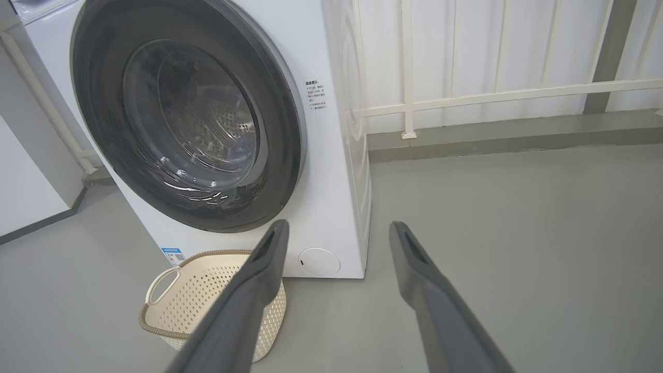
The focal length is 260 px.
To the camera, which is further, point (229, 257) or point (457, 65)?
point (457, 65)

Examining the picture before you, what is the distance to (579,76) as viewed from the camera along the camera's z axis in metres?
1.006

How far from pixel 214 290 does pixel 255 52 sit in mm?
588

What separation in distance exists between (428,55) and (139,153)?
1.111 metres

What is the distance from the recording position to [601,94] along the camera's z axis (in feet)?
3.446

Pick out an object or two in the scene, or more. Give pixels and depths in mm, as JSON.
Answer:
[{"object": "low concrete kerb", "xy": [518, 132], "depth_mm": 1102}, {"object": "white railing", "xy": [466, 96], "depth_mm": 1130}]

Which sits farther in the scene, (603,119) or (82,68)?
(603,119)

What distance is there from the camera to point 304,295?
2.063ft

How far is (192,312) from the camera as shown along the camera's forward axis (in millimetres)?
618

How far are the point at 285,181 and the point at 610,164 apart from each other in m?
1.181

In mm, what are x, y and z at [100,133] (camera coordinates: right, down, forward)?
(-463, -106, 494)

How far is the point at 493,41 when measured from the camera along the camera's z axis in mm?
1016

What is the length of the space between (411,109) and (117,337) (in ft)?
4.170

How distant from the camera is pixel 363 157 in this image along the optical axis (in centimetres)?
69.6

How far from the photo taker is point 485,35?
1.011 meters

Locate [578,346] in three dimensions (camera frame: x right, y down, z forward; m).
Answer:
(0.427, 0.277, 0.411)

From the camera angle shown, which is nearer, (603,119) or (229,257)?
(229,257)

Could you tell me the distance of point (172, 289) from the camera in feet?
1.909
